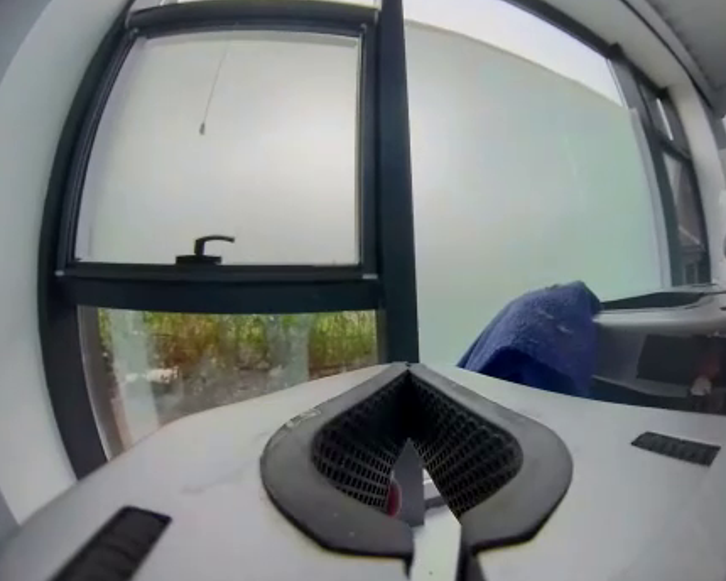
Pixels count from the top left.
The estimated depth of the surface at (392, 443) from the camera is 105 millimeters.
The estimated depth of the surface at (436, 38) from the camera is 570 millimeters.
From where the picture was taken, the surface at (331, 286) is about 557 millimeters away.
